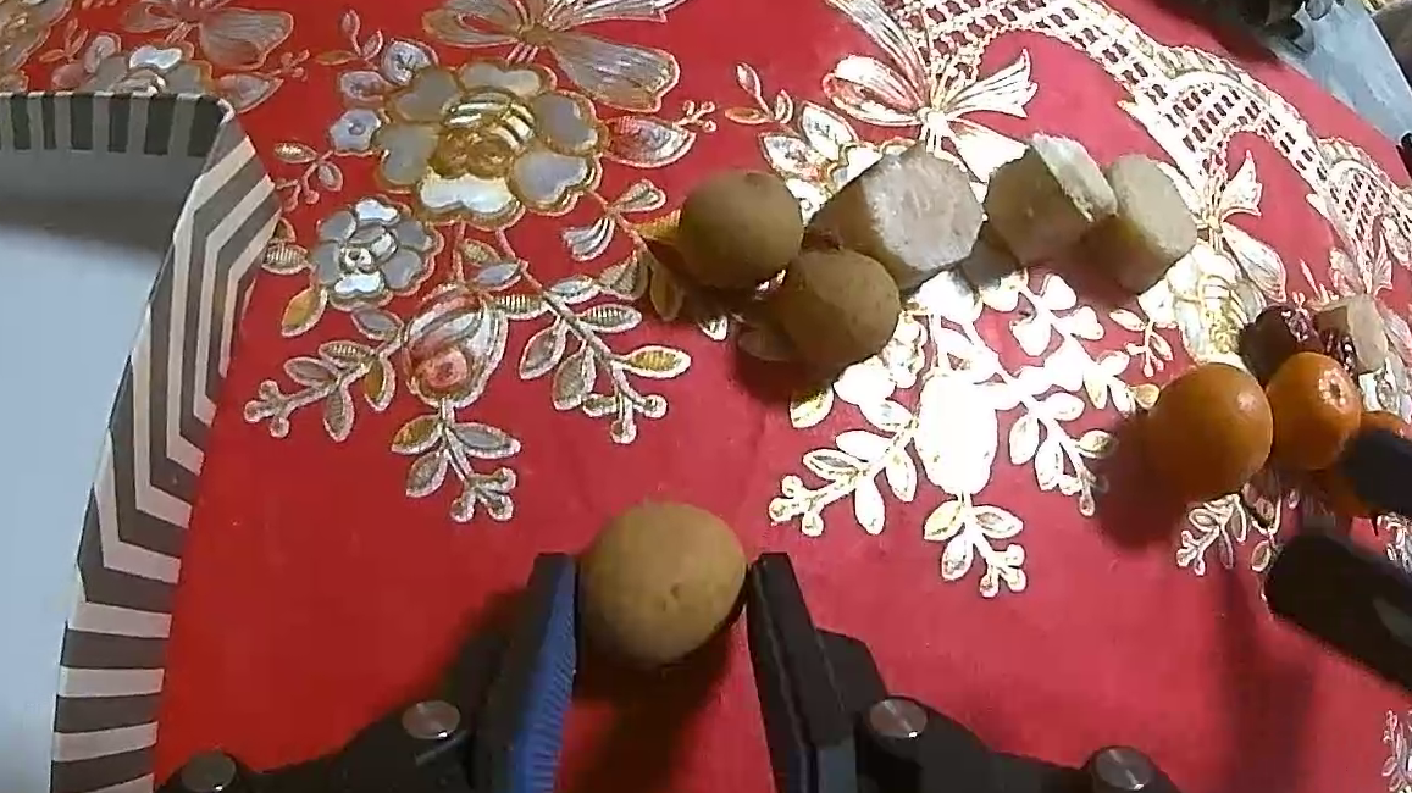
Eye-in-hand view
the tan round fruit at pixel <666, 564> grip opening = 1.0 in
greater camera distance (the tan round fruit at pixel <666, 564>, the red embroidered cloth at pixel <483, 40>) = The red embroidered cloth
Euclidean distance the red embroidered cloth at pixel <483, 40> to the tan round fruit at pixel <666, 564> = 5.5 in
